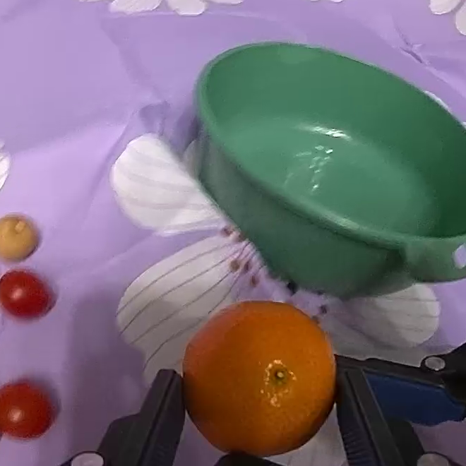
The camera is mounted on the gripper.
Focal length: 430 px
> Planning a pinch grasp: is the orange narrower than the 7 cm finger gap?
yes
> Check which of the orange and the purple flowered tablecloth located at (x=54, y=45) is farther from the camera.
purple flowered tablecloth
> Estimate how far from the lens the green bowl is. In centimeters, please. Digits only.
34
